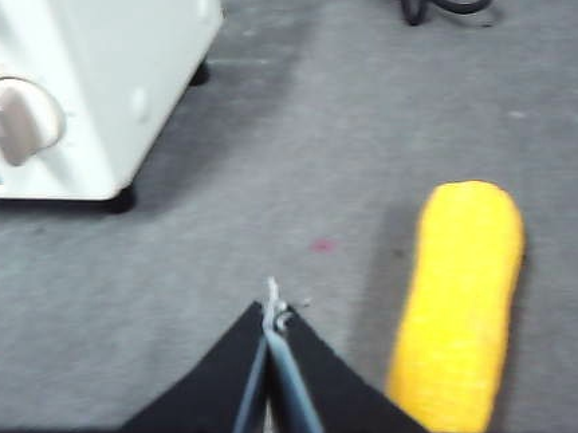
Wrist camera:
Depth estimate for the yellow corn at [460, 300], please. Report lengths in cm. Digits only.
Answer: 22.4
How far away does the point at [125, 244] sit from the point where this was shot? Report lengths in cm. Digits only.
Answer: 31.8
What's the distance to the point at [55, 359] from the camera position? Report lengths in cm. Digits only.
Answer: 26.7
Distance of the point at [525, 28] from the lens? Report lengths in cm. Digits only.
Answer: 44.7
How far from the camera would you say the point at [348, 333] is? Report lengths in cm. Digits only.
Answer: 26.2
How far away from the viewer does the point at [78, 384] sit? Report lengths in cm. Digits only.
Answer: 25.7
Depth estimate for the point at [142, 266], please. Report lengths in cm. Digits only.
Answer: 30.5
depth of the point at [89, 295]
Report lengths in cm. Digits only.
Answer: 29.4
